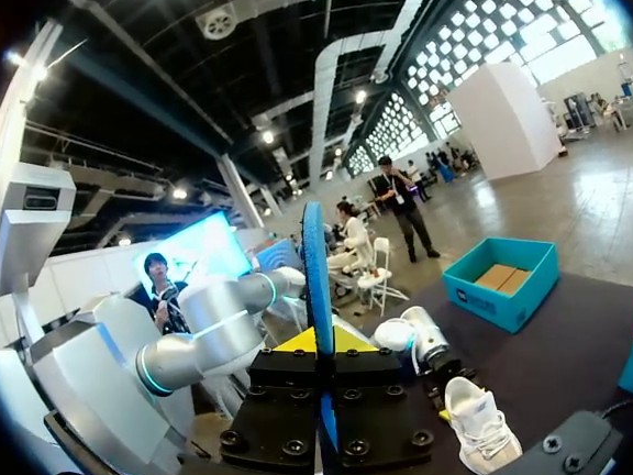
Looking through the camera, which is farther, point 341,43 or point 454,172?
point 454,172

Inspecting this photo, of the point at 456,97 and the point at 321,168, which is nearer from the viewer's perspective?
the point at 456,97

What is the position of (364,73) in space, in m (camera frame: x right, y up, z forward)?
(1.295, 4.696, 5.290)

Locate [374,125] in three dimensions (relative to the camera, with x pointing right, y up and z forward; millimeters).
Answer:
(2060, 4084, 7576)

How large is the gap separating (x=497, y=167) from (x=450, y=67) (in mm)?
3068

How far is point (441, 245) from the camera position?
3.293 m

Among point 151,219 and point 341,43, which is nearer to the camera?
point 341,43

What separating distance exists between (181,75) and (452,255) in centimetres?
537.4

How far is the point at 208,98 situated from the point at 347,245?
4178 mm

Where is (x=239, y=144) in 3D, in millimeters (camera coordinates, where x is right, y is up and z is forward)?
(-2135, 2536, 5737)

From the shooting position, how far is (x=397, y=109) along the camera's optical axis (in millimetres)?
6827

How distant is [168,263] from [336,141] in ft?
22.358

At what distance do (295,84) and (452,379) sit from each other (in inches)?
239.15

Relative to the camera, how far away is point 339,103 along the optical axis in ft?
20.179

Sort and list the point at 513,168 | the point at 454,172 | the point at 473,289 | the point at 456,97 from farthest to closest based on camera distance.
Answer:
the point at 454,172
the point at 456,97
the point at 513,168
the point at 473,289

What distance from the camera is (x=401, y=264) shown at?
361.1 cm

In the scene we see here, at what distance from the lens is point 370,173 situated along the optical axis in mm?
6840

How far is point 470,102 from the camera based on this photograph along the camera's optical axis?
3788 millimetres

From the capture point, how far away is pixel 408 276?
307.3 centimetres

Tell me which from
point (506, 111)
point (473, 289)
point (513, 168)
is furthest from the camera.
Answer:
point (513, 168)

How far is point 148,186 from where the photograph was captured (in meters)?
4.583

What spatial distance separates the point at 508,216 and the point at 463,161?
4.682 meters

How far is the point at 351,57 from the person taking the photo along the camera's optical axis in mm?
4486
